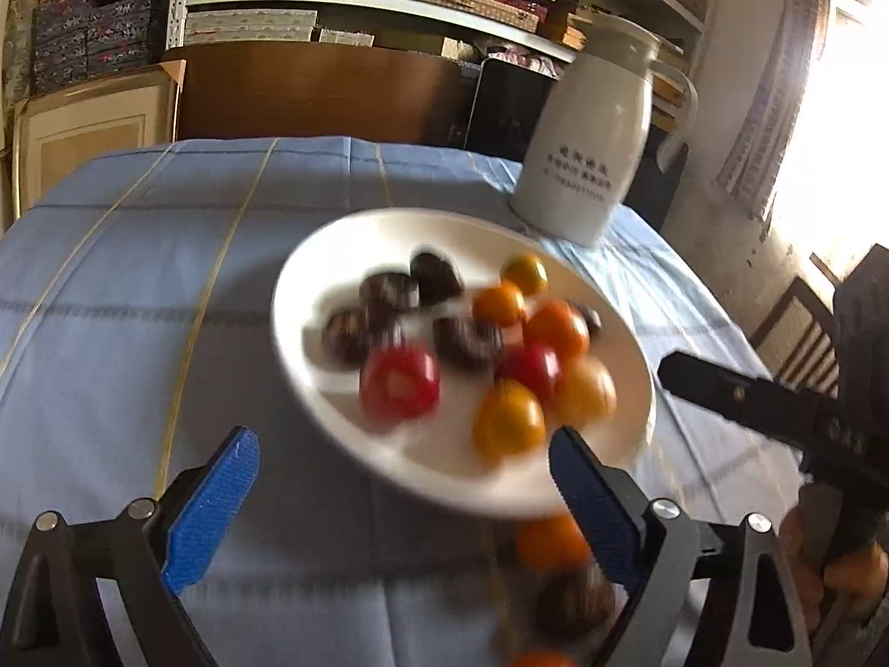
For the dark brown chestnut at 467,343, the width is 4.3 centimeters.
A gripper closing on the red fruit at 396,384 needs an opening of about 3.7 centimeters.
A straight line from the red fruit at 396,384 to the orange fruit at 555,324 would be 11.7 centimeters long.
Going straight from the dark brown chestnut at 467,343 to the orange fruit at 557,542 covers 12.4 centimeters.
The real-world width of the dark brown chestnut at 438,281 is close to 2.7 centimeters.
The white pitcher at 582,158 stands 26.8 centimeters high.
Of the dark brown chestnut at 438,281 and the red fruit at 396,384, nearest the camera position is the red fruit.
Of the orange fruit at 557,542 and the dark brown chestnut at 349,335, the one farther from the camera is the dark brown chestnut.
